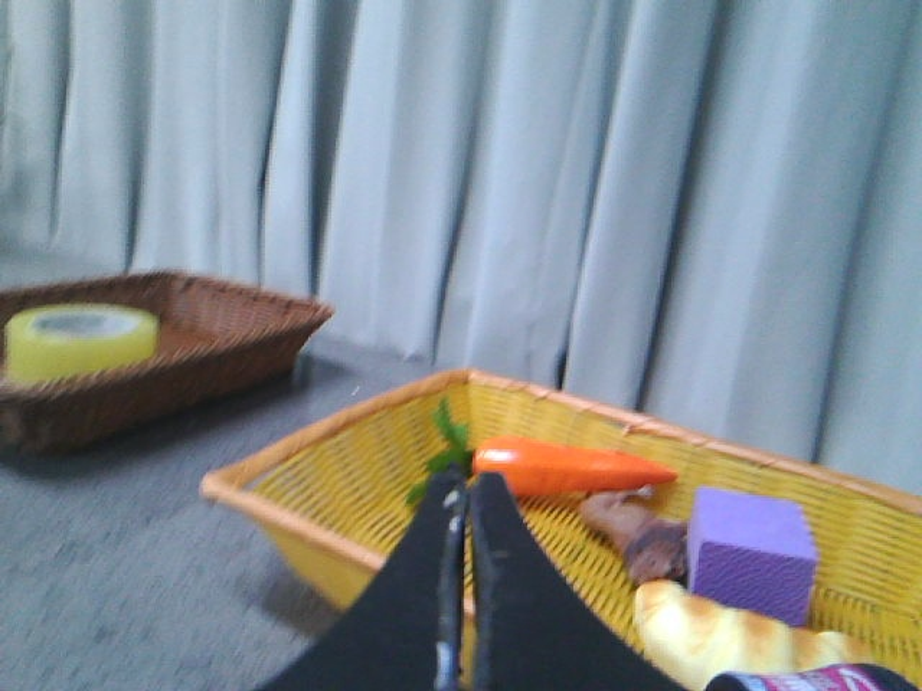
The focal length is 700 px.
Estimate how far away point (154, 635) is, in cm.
34.6
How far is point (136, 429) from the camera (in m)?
0.560
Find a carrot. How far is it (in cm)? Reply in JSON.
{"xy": [569, 467], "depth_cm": 49.1}
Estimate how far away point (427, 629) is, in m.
0.071
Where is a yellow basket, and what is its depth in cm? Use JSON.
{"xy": [347, 477], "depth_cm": 45.1}
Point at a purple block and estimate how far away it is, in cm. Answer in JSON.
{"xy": [749, 550], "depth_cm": 37.4}
